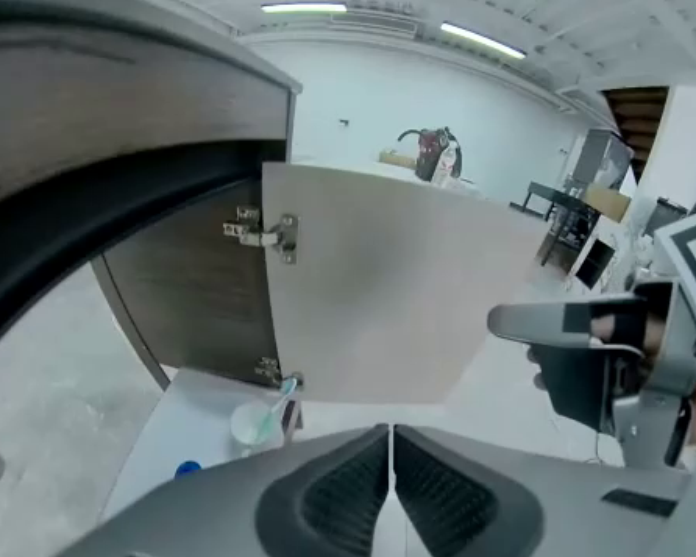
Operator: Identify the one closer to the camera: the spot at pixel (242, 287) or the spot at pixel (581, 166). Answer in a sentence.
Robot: Between the spot at pixel (581, 166) and the spot at pixel (242, 287), the nearer to the camera turns out to be the spot at pixel (242, 287).
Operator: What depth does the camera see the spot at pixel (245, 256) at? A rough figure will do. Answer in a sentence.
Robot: The distance from the camera to the spot at pixel (245, 256) is 34 cm.
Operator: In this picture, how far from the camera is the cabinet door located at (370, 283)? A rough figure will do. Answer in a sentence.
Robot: From the viewpoint of this photo, the cabinet door located at (370, 283) is 31 cm away.
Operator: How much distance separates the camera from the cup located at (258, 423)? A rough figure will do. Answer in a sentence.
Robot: The photo places the cup located at (258, 423) at a depth of 35 cm.
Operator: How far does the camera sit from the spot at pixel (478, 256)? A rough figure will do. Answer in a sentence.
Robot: In this image, the depth of the spot at pixel (478, 256) is roughly 28 cm.
